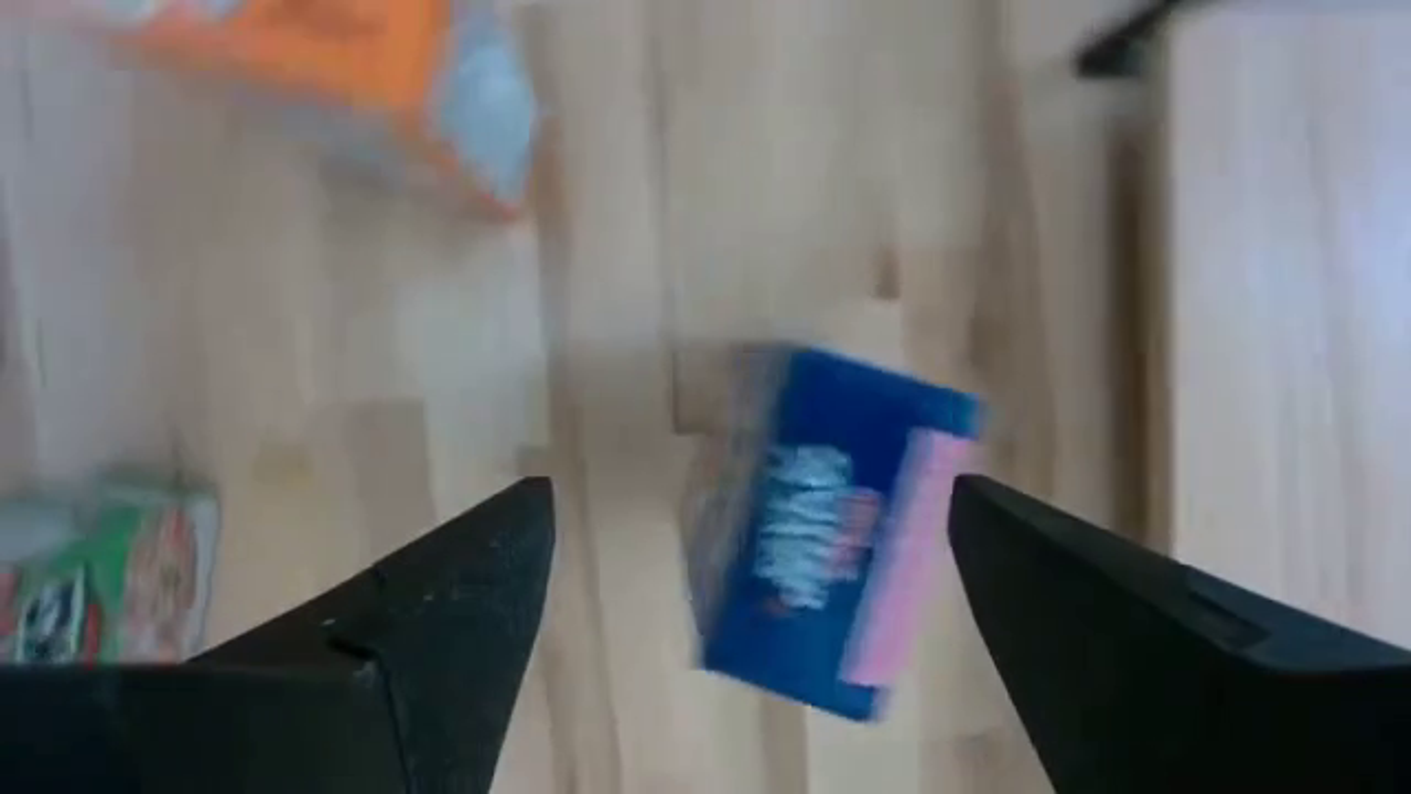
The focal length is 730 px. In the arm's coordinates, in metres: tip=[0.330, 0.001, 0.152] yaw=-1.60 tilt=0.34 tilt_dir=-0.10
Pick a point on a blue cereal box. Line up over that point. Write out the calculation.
Blue cereal box: pixel (827, 530)
Spot straight below the gripper: (744, 484)
Error right in the picture ≈ 0.016 m
Error up in the picture ≈ -0.009 m
Picture right, in the arm's axes = (cos(yaw), sin(yaw)) = (cos(-1.60), sin(-1.60)) = (-0.029, -1.000)
Picture up, in the arm's axes = (-sin(yaw), cos(yaw)) = (1.000, -0.029)
Move = error right * picture right + error up * picture up = 0.016 * (-0.029, -1.000) + (-0.009) * (1.000, -0.029) = (-0.009, -0.016) m
New position = tip + move = (0.330, 0.001) + (-0.009, -0.016) = (0.321, -0.015) m
Length of the move = sqrt((-0.009)^2 + (-0.016)^2) = 0.018 m
Lined up before the move (within 0.02 m)? 0.018 < 0.02, so yes
